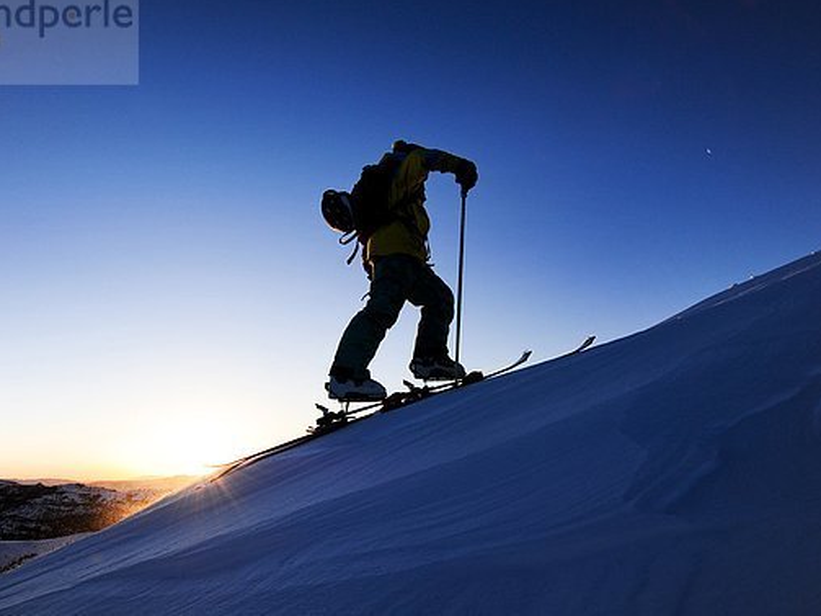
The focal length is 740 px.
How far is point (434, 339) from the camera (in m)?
4.513
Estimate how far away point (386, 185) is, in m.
4.293
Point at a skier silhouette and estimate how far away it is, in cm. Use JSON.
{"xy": [402, 278], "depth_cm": 427.9}
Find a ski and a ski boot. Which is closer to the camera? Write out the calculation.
Ski: pixel (402, 399), depth ≈ 376.8 cm
Ski boot: pixel (436, 368), depth ≈ 444.7 cm
Depths: 376.8 < 444.7
Answer: ski
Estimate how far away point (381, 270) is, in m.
4.285
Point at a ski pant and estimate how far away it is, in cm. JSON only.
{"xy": [386, 312], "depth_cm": 414.0}
